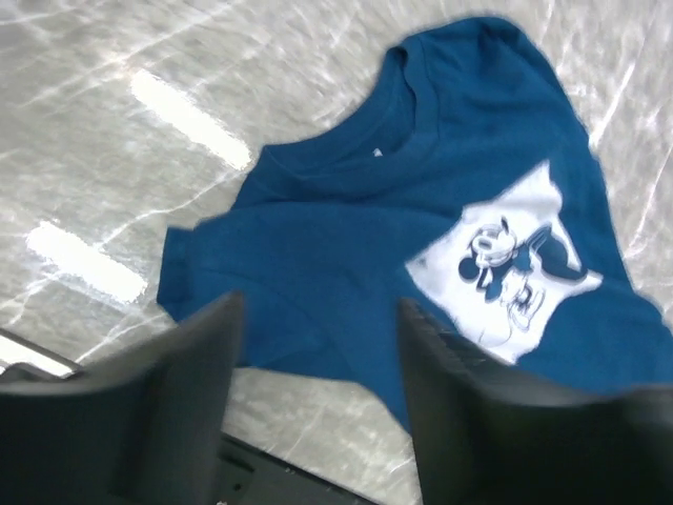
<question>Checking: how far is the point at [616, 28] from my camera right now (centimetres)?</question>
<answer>43.1</answer>
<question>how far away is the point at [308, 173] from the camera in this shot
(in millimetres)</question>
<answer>332</answer>
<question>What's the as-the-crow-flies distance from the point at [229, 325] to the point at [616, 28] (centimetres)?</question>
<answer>51.9</answer>
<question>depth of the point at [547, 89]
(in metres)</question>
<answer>0.372</answer>
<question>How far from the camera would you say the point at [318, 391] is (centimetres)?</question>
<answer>36.0</answer>
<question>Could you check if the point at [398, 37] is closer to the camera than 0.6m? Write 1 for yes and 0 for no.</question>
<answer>1</answer>
